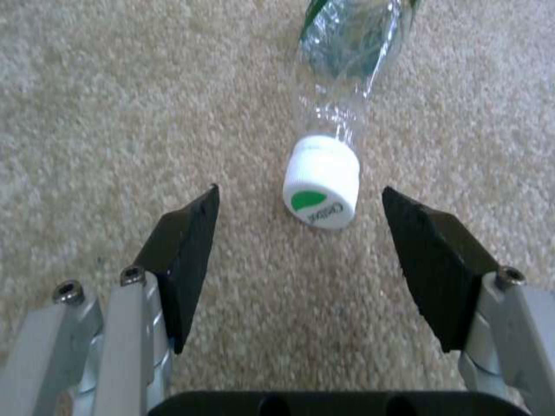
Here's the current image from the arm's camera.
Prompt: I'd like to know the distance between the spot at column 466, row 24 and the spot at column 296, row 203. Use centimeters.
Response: 23.1 cm.

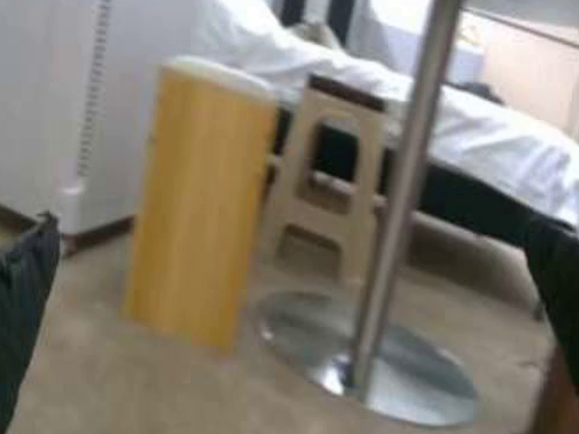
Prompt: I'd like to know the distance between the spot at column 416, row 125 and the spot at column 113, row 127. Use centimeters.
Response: 60.6 cm.

